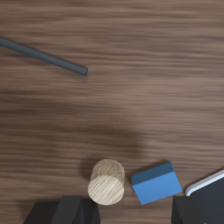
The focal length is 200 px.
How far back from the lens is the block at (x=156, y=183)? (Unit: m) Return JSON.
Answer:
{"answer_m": 0.185}
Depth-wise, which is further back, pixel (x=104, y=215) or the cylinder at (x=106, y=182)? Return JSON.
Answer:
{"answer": "pixel (x=104, y=215)"}
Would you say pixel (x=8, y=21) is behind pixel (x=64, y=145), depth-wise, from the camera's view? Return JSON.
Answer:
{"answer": false}
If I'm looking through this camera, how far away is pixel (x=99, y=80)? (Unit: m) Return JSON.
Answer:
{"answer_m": 0.176}
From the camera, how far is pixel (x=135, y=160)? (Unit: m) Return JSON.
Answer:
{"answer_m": 0.199}
